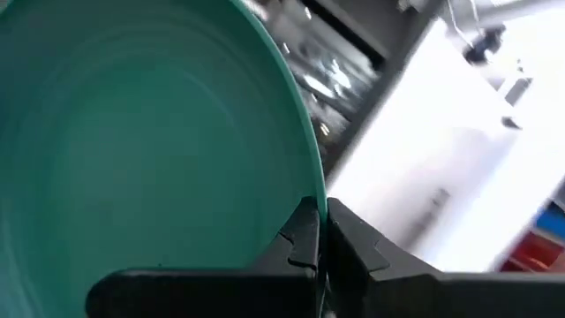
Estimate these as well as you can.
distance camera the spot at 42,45 14.5 cm.
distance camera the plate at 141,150 15.4 cm.
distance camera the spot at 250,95 13.3 cm.
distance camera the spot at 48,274 16.1 cm.
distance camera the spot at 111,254 16.3 cm.
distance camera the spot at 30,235 16.0 cm.
